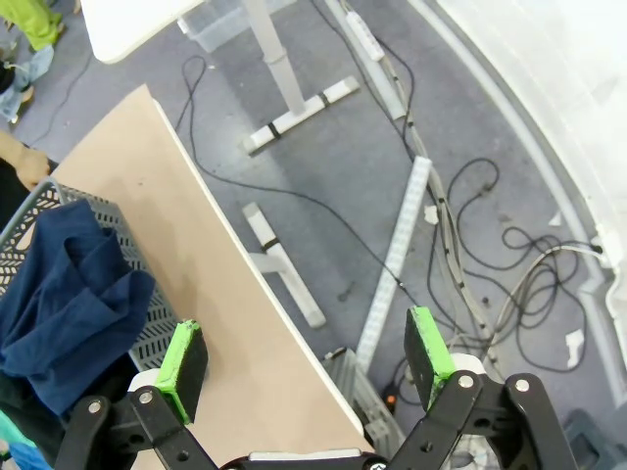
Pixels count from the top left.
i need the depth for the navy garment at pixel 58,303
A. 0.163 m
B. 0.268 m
B
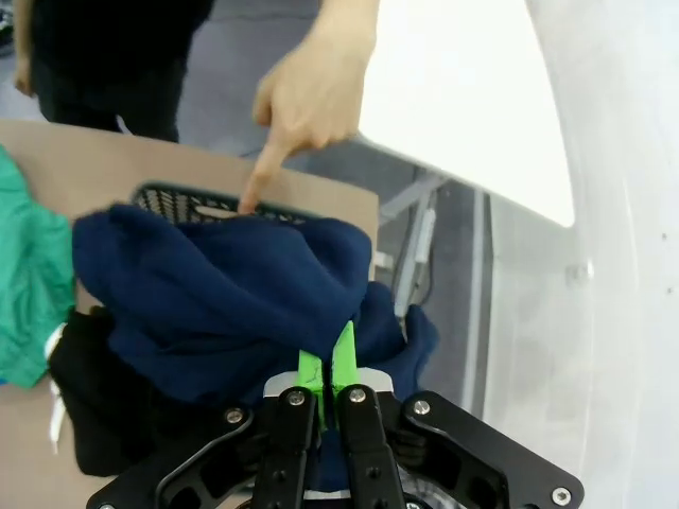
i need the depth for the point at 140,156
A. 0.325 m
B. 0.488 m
B
